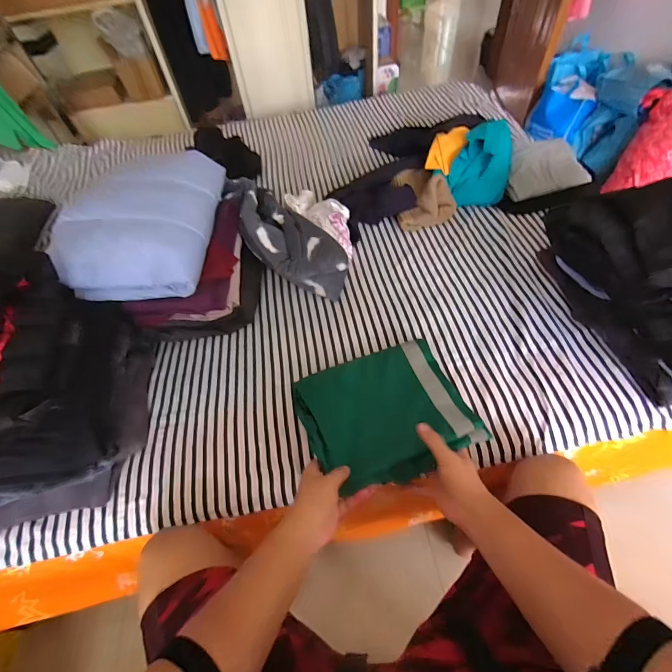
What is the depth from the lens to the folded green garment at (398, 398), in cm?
61.3
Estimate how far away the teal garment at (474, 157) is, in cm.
96.3
